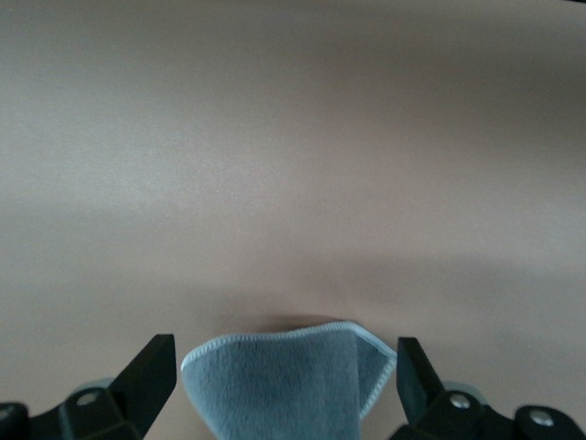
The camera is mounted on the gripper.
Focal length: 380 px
Q1. how far till the fingertips are even with the towel at column 283, row 381
Reply in plain English.
A1. 44 mm from the fingertips.

Q2. Find how much the towel at column 283, row 381 is above or below the end effector axis, per the wrist camera. Reply in plain English.
A2. The towel at column 283, row 381 is 44 mm down.

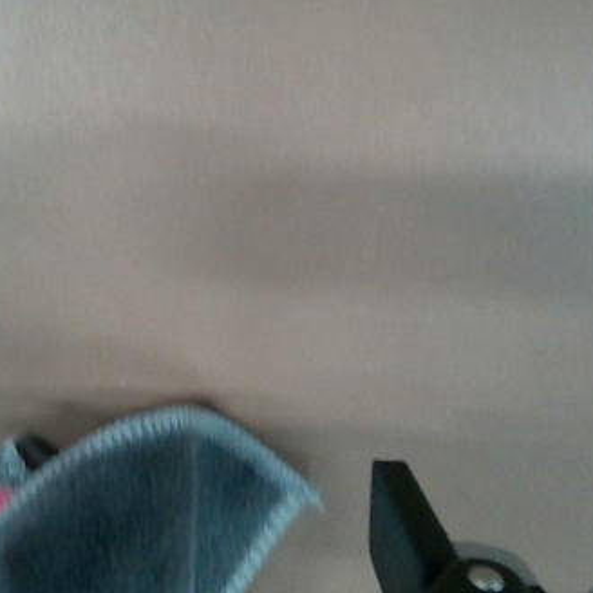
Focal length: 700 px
Q3. how far till the fingertips are even with the towel at column 127, row 545
Reply in plain English.
A3. 10 mm from the fingertips.

Q4. Find how much the towel at column 127, row 545 is above or below the end effector axis, per the wrist camera. Reply in plain English.
A4. The towel at column 127, row 545 is 24 mm down.

